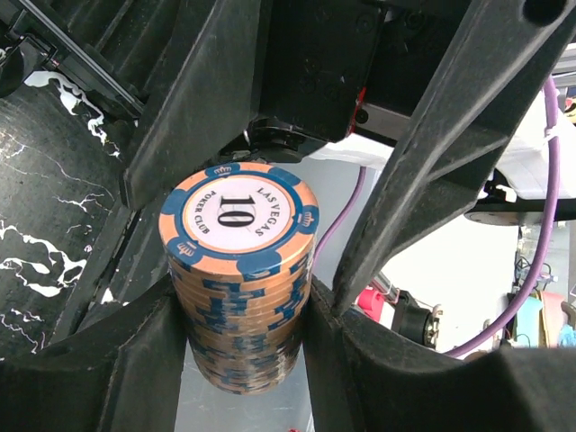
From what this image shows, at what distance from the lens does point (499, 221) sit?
1.490 feet

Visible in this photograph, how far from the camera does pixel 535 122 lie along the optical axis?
0.945ft

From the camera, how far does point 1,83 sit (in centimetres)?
24.7

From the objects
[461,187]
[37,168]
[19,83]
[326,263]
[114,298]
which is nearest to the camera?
[461,187]

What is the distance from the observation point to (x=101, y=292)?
1.140 feet

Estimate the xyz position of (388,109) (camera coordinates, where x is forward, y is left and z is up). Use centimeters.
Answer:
(15.1, -3.7, 4.0)

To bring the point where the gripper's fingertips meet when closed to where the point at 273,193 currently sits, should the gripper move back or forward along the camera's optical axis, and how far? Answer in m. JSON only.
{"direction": "back", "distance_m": 0.048}

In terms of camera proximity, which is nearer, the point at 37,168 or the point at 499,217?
the point at 37,168

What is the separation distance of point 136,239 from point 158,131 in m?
0.302

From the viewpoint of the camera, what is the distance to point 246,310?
90mm

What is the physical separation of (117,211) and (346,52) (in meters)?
0.287

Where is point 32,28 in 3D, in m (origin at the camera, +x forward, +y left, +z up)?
(0.242, 0.168, 0.124)

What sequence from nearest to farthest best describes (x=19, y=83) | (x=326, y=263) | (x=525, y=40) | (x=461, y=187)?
(x=525, y=40) < (x=461, y=187) < (x=19, y=83) < (x=326, y=263)

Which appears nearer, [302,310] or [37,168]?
[302,310]

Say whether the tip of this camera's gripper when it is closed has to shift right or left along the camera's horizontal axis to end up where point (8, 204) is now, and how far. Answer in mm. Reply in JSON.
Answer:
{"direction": "left", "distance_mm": 195}

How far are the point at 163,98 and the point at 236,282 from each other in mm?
54

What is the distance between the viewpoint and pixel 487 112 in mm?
123

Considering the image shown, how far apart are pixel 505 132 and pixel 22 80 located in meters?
0.290

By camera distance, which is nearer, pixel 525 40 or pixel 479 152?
pixel 525 40

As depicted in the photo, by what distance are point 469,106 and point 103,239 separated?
0.332m

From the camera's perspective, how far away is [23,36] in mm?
241

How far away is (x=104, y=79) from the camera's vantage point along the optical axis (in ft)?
0.924

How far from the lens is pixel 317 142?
362mm

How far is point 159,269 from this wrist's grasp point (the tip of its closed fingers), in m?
0.282

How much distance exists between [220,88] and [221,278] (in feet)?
0.215

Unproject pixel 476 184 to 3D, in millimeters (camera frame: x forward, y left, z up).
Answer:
(138, -64, 11)

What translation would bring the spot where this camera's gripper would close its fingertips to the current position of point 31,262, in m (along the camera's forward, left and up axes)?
(0.142, 0.188, -0.018)
